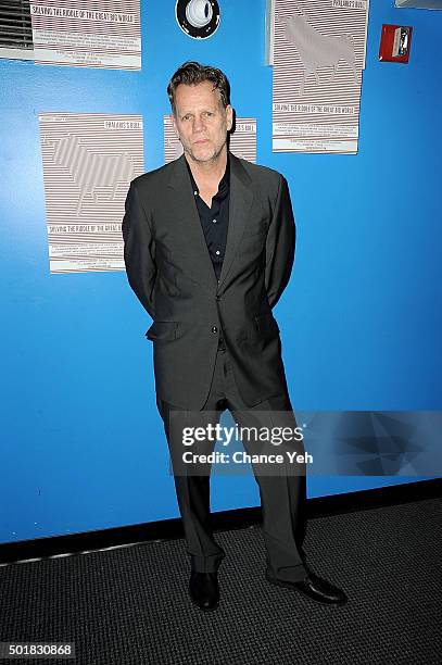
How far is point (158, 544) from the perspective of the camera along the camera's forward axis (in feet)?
7.99

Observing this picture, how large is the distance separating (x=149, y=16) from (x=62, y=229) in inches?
35.1

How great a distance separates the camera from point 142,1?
1896 mm

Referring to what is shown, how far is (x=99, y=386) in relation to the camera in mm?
2240

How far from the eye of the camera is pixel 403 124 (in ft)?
7.48

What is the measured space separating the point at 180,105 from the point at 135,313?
873 mm

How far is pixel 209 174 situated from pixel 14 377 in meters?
1.19

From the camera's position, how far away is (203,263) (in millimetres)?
1815

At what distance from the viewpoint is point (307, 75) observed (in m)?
2.11

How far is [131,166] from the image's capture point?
2033 mm

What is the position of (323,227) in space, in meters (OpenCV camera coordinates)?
(0.48, -0.49, 2.30)

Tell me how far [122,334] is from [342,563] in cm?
146

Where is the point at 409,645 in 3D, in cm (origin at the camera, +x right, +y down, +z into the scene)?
(70, 117, 184)

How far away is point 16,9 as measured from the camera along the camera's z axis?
180 centimetres

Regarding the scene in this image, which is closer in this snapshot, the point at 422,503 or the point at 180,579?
the point at 180,579

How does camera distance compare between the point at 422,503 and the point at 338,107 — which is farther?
the point at 422,503

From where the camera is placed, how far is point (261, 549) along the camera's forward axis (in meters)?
2.39

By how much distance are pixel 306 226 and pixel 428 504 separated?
66.2 inches

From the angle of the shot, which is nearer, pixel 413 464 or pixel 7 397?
pixel 7 397

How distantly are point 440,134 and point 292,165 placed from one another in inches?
30.2

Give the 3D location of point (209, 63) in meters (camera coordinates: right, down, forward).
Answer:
(-0.05, -1.09, 2.00)
